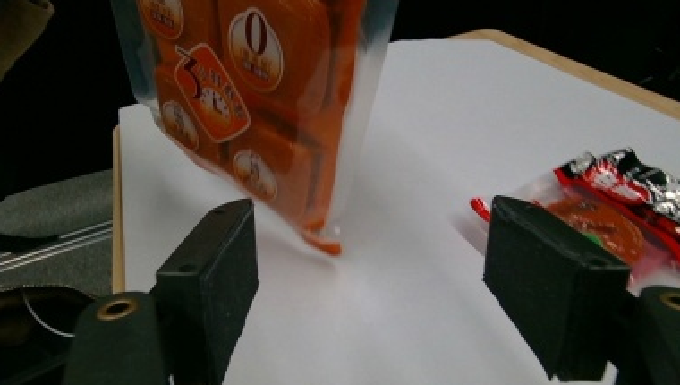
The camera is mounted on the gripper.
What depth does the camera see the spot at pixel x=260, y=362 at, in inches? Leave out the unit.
8.6
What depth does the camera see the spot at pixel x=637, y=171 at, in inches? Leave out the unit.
11.8
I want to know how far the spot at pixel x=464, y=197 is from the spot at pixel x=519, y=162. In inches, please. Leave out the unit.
2.9
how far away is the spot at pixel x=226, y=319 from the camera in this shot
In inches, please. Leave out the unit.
3.0
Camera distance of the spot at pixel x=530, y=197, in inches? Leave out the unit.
12.0
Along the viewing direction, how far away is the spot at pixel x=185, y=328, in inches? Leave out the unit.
2.7
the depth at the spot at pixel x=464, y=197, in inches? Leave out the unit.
12.3
